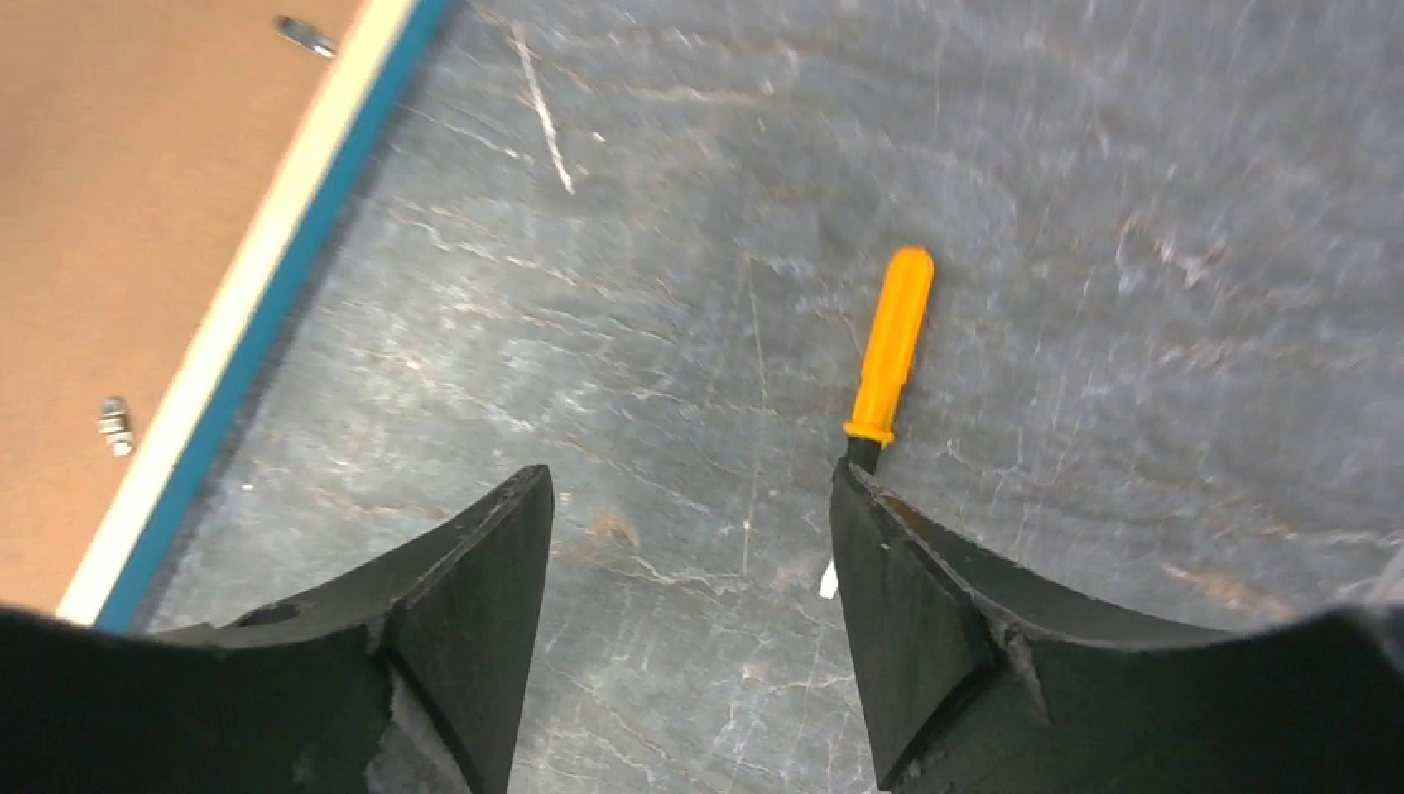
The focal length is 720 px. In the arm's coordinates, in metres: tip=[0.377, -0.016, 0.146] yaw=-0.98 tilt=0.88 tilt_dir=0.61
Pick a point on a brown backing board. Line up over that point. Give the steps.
Brown backing board: at (158, 91)
Where the gripper would land: (701, 439)
Gap right in the image ≈ -0.214 m
Gap up in the image ≈ 0.137 m
Image right, in the arm's axes = (cos(yaw), sin(yaw)) = (cos(-0.98), sin(-0.98)) = (0.557, -0.830)
Image up, in the arm's axes = (-sin(yaw), cos(yaw)) = (0.830, 0.557)
Move = gap right · image right + gap up · image up = -0.214 · (0.557, -0.830) + 0.137 · (0.830, 0.557) = (-0.005, 0.254) m
New position = tip + move = (0.377, -0.016) + (-0.005, 0.254) = (0.372, 0.238) m
Distance to move = √((-0.005)² + 0.254²) = 0.254 m
Lined up before moving (within 0.02 m)? 0.254 ≥ 0.02, so no
